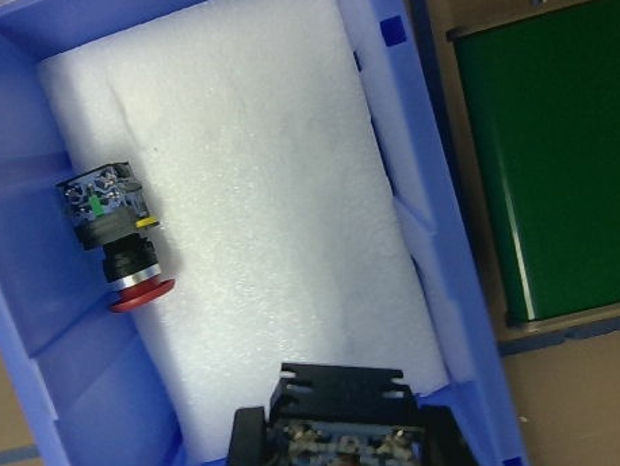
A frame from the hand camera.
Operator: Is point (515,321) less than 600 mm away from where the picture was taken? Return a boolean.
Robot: true
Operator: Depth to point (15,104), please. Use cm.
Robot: 31.7 cm
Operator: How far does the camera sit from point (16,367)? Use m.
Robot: 0.267 m
